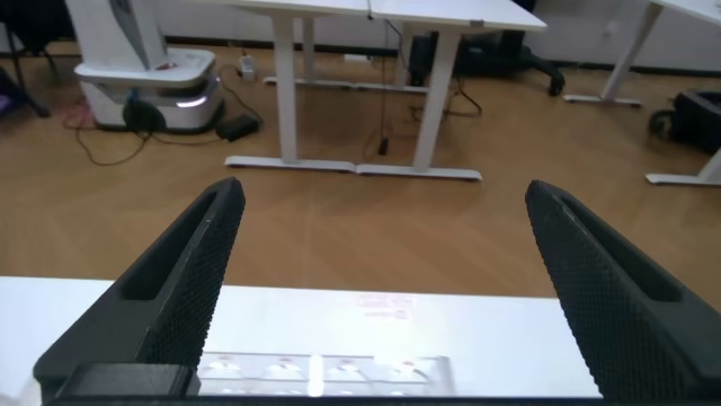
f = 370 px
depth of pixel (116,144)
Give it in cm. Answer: 173.4 cm
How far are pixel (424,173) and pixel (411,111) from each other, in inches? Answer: 27.1 in
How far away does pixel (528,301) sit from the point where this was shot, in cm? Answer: 34.9 cm
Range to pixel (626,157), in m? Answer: 2.008 m
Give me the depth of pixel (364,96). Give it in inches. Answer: 92.3 in
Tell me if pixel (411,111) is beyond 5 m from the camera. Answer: nope
